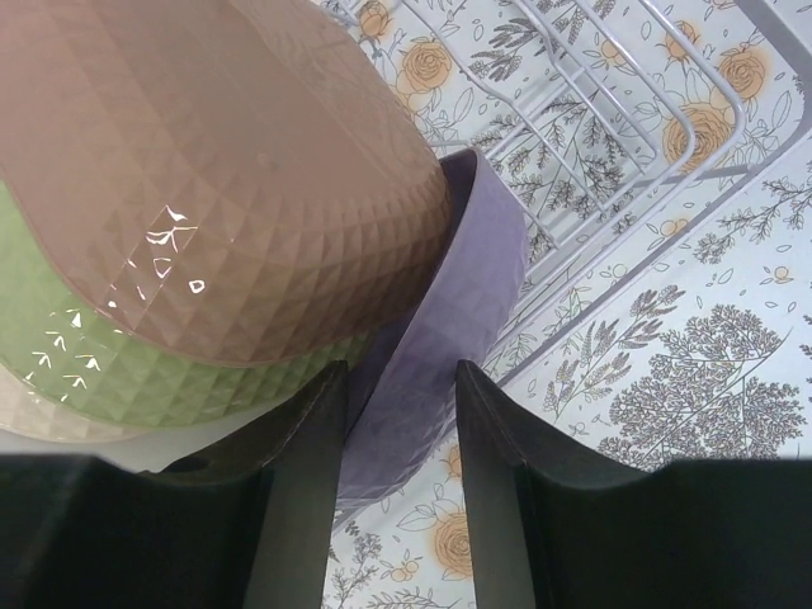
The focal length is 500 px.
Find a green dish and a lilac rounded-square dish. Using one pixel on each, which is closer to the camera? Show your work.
Green dish: pixel (78, 360), depth ≈ 12.0 cm
Lilac rounded-square dish: pixel (461, 316), depth ≈ 14.4 cm
Depths: 12.0 < 14.4
Closer: green dish
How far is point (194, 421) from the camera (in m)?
0.142
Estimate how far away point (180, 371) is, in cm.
12.6
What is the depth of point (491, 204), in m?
0.147
